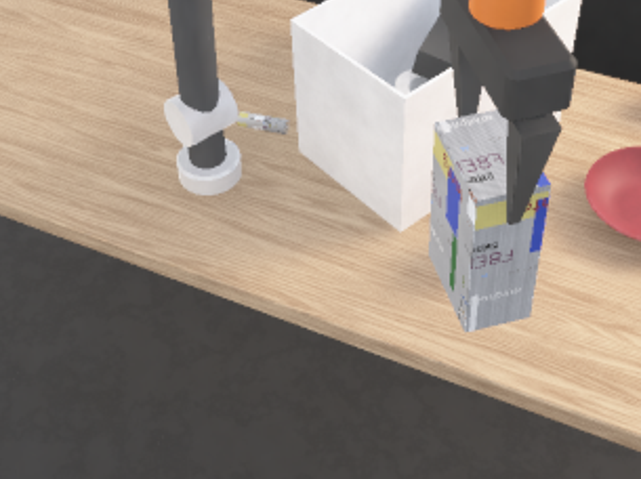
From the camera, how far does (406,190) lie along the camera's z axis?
1.243 metres

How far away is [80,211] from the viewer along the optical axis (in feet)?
4.382

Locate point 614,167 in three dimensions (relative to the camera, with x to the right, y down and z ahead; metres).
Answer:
(0.379, -0.094, 1.331)

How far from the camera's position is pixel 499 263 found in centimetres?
86.3

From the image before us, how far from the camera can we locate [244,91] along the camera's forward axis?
1.484m

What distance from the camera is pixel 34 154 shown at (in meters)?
1.410

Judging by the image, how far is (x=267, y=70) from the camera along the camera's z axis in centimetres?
151.5

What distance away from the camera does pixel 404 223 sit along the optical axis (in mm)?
1287

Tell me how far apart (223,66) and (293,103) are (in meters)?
0.139

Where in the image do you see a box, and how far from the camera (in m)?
[480,227], 0.823 m

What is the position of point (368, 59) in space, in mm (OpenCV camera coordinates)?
(65, -243, 1376)

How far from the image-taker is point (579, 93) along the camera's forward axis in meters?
1.457
